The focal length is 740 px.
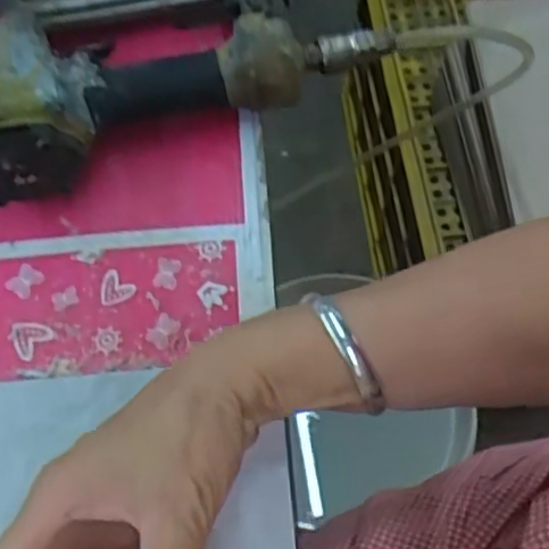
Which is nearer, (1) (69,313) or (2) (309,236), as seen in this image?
(1) (69,313)

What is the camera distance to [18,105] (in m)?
0.395

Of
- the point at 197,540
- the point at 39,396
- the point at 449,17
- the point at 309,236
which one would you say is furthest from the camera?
the point at 309,236

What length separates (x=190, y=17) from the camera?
0.483 meters

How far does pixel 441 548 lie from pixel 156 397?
0.204 metres

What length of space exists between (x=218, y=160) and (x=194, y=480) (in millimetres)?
222

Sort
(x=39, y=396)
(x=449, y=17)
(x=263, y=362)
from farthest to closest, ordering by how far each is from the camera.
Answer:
(x=449, y=17), (x=39, y=396), (x=263, y=362)

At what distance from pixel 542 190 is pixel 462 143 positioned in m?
0.103

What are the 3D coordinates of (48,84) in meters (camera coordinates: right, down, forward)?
(-0.122, -0.103, 0.402)

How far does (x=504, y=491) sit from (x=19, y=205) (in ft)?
1.056

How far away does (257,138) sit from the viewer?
0.467 m

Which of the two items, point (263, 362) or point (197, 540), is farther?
point (263, 362)

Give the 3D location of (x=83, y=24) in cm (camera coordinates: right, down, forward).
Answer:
(-12.2, -16.0, 47.4)

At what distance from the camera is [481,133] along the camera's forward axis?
0.726 m

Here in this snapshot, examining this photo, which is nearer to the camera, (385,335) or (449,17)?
(385,335)

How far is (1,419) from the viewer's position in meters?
0.376

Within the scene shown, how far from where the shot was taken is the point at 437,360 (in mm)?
313

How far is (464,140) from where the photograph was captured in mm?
773

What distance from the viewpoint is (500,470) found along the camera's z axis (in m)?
0.436

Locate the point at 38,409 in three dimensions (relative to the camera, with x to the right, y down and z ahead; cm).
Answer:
(-11.9, 6.8, 37.7)

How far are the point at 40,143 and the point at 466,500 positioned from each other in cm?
30.9

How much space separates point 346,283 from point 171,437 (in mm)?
482

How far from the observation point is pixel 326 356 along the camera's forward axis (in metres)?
0.312
